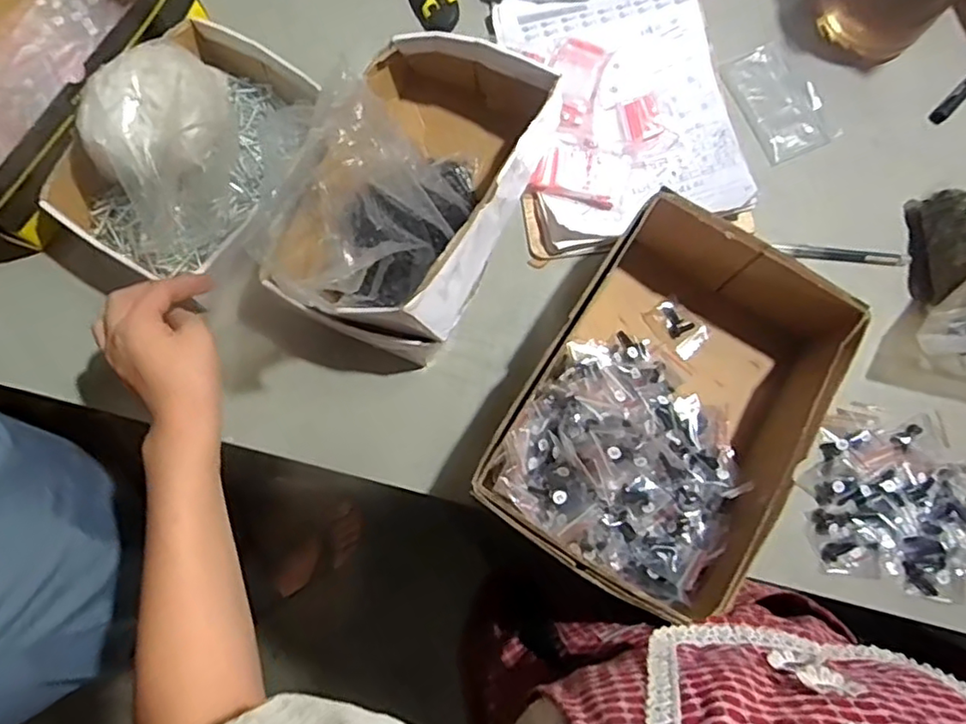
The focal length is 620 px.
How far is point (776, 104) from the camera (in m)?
0.661
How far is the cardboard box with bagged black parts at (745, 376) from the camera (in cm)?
54.5
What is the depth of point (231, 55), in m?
0.522
